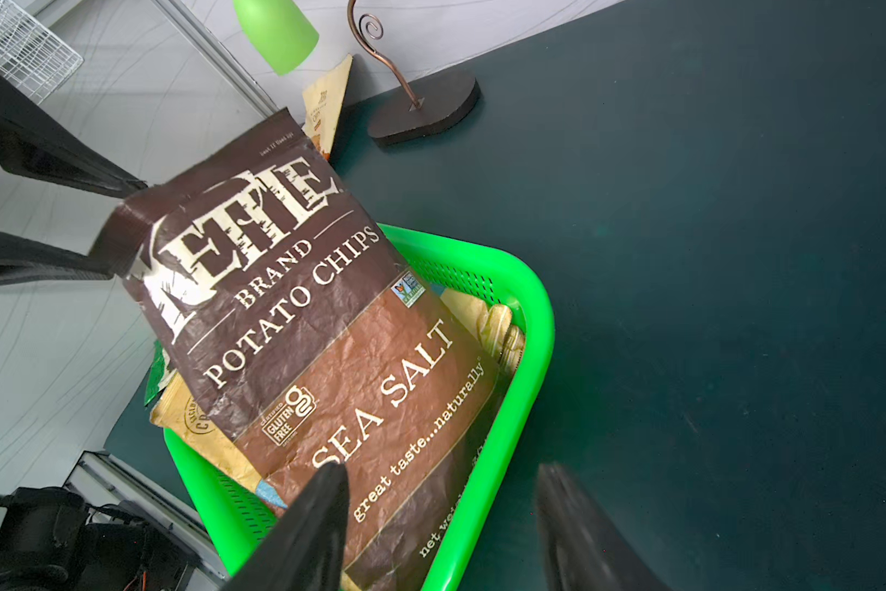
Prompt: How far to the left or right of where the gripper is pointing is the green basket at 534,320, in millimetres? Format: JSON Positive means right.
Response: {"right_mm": 62}

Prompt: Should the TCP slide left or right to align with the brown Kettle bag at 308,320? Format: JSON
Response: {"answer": "left"}

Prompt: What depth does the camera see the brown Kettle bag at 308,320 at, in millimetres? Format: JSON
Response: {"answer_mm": 236}

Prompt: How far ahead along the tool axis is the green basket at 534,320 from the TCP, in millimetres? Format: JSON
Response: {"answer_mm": 137}

